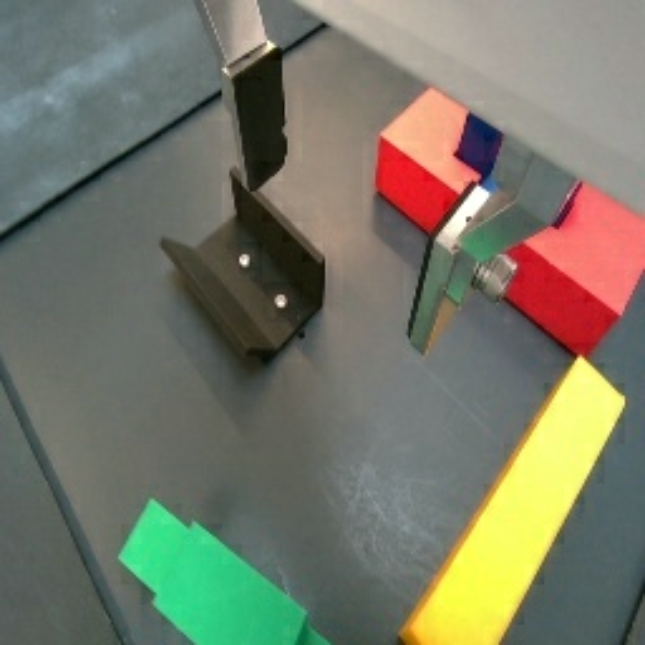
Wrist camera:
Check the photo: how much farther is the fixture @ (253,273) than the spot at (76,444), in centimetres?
6.7 centimetres

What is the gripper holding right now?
The gripper doesn't appear to be holding anything, as its fingers are apart with nothing between them.

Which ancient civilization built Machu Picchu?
Machu Picchu was built by the Inca in the 15th century.

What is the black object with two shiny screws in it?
It looks like a small black bracket or cradle with raised, angled sides, fixed to the surface.

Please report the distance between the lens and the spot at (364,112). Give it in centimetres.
49.3 centimetres

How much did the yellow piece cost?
I can't tell what the yellow piece cost from a photo.

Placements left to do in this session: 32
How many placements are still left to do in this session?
There are 32 placements left to do.

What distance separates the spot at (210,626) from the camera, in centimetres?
16.7 centimetres

